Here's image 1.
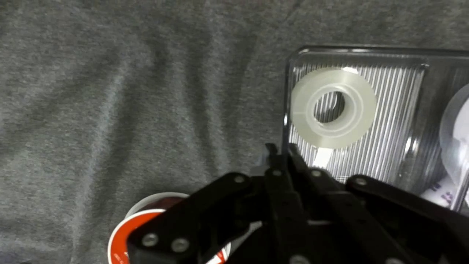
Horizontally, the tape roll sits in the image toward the right.
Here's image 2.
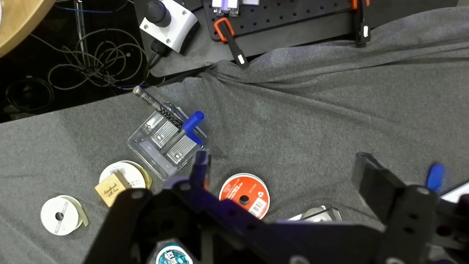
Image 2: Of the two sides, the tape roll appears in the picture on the left.
